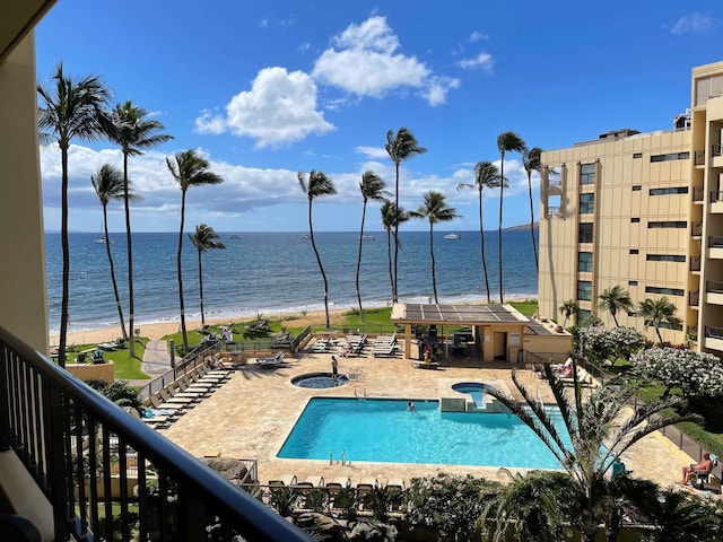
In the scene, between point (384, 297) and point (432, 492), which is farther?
point (384, 297)

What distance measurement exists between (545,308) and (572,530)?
27.9 meters

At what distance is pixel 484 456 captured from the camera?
52.8 ft

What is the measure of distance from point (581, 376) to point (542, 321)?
8.17 meters

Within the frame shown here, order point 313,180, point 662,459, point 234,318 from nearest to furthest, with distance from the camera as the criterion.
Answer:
1. point 662,459
2. point 313,180
3. point 234,318

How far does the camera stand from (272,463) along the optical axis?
15.1 m

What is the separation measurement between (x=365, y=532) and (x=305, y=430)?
320 inches

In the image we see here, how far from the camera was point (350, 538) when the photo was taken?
33.1ft

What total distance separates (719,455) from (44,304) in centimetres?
1792

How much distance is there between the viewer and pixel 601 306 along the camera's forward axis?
30703mm

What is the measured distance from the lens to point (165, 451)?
145 cm

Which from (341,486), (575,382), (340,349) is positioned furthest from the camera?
(340,349)

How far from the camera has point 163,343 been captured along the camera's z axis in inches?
1346

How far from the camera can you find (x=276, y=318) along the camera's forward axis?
50906mm

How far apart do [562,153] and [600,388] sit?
28.5 m

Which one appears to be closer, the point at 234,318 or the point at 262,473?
the point at 262,473

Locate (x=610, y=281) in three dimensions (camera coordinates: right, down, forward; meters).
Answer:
(16.14, 0.70, 32.56)

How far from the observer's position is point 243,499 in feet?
3.88

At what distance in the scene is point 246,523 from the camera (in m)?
1.11

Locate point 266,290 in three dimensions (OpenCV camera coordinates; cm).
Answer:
(-1493, 309, 7856)

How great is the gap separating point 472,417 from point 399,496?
8.22 m

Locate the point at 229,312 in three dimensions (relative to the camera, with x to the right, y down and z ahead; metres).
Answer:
(-16.27, 5.10, 62.12)

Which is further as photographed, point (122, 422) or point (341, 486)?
point (341, 486)
